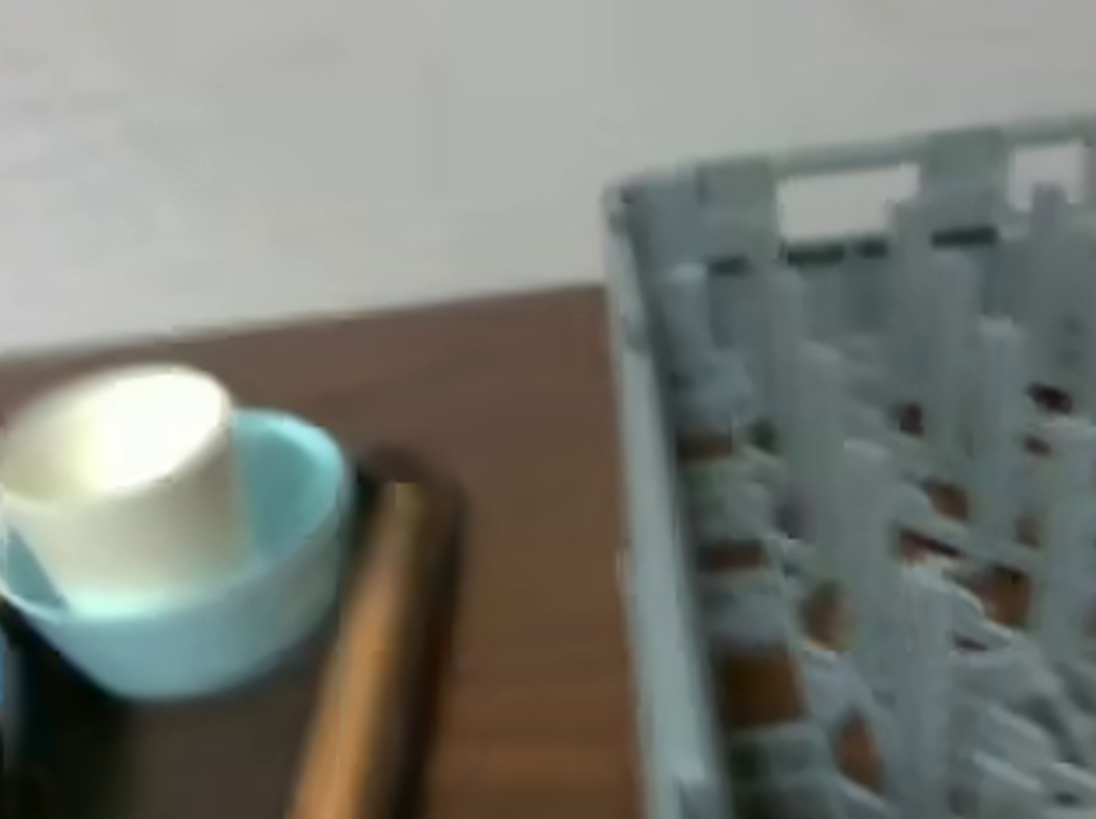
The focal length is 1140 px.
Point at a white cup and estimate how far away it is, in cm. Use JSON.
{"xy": [138, 421], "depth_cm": 37.6}
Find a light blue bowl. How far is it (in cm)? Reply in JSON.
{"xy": [180, 649], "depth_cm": 35.2}
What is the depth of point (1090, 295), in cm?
47.0
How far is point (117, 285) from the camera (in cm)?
63.5
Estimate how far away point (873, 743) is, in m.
0.303
